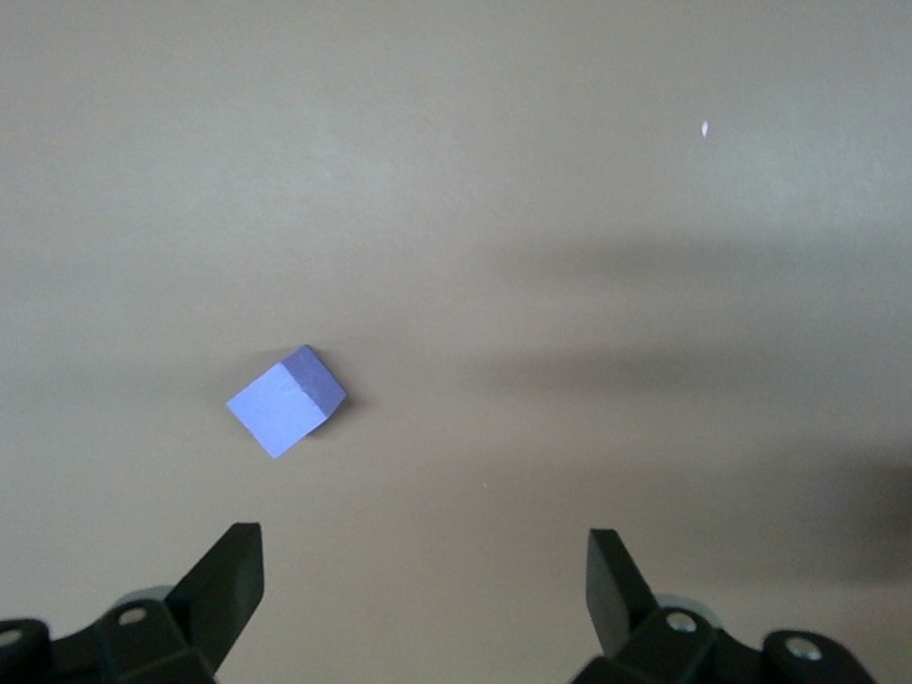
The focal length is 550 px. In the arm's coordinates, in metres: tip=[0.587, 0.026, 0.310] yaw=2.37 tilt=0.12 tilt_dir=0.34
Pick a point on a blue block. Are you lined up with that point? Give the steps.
Blue block: pixel (295, 395)
Where the gripper would land: (468, 348)
Offset right in the picture ≈ -0.134 m
Offset up in the picture ≈ -0.024 m
Picture right, in the arm's axes = (cos(yaw), sin(yaw)) = (cos(2.37), sin(2.37)) = (-0.717, 0.697)
Picture up, in the arm's axes = (-sin(yaw), cos(yaw)) = (-0.697, -0.717)
Move = offset right * picture right + offset up * picture up = -0.134 * (-0.717, 0.697) + (-0.024) * (-0.697, -0.717) = (0.113, -0.076) m
New position = tip + move = (0.587, 0.026) + (0.113, -0.076) = (0.700, -0.050) m
Length of the move = sqrt(0.113^2 + (-0.076)^2) = 0.136 m
Lined up (within 0.02 m)? 0.136 >= 0.02, so no
